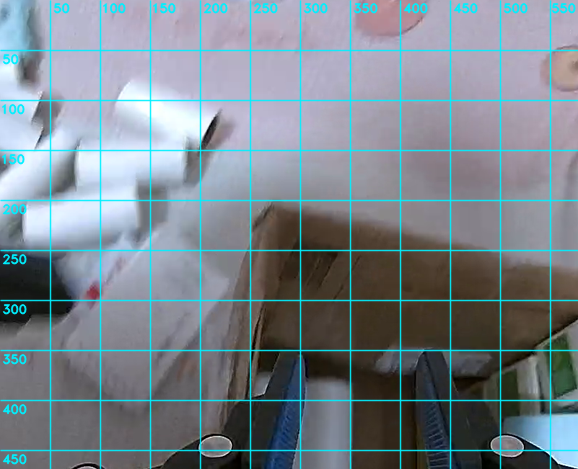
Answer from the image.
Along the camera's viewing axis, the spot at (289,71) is forty-six centimetres out.
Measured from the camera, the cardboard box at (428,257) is twenty centimetres away.
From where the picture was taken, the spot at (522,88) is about forty-four centimetres away.
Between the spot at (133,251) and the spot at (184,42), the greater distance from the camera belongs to the spot at (184,42).
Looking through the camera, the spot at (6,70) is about thirty-eight centimetres away.
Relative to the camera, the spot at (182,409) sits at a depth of thirty-one centimetres.
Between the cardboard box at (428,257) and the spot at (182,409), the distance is twenty-two centimetres.
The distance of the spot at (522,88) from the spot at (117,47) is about forty-six centimetres.
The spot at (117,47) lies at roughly forty-three centimetres from the camera.
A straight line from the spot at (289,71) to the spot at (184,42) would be twelve centimetres long.
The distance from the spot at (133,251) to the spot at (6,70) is twenty-six centimetres.
